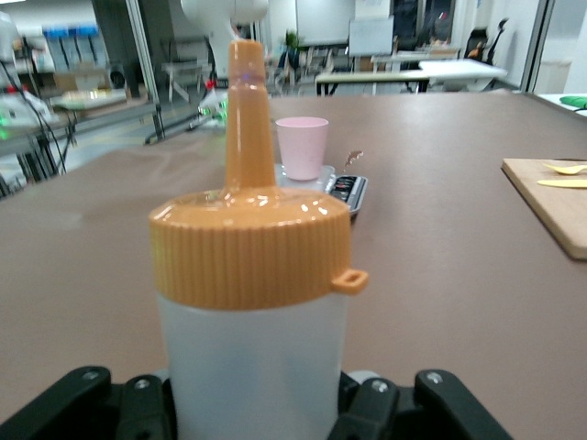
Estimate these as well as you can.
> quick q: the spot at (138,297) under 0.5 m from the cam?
Yes.
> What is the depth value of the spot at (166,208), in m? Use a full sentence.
The spot at (166,208) has a depth from the camera of 0.085 m.
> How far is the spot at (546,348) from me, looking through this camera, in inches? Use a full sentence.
Relative to the camera, the spot at (546,348) sits at a depth of 11.0 in.
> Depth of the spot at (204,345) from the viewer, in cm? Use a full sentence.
Seen from the camera, the spot at (204,345) lies at a depth of 8.0 cm.
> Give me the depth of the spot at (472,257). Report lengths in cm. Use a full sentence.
The camera is separated from the spot at (472,257) by 39.9 cm.
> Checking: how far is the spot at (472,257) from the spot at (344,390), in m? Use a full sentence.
As the crow flies, the spot at (472,257) to the spot at (344,390) is 0.338 m.
